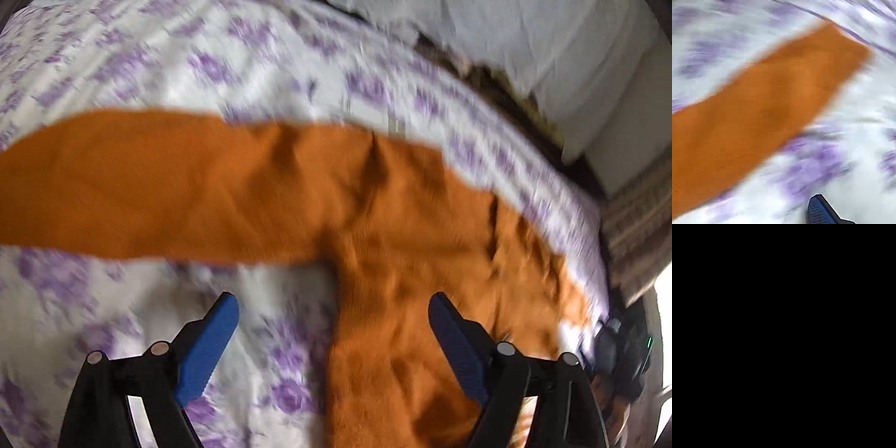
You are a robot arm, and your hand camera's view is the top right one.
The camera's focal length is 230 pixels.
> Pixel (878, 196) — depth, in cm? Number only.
10.3
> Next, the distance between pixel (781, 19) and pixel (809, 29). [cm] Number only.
4.4
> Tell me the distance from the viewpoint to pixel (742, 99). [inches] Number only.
7.0
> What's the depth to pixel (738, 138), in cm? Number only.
16.0
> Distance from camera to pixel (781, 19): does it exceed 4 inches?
yes
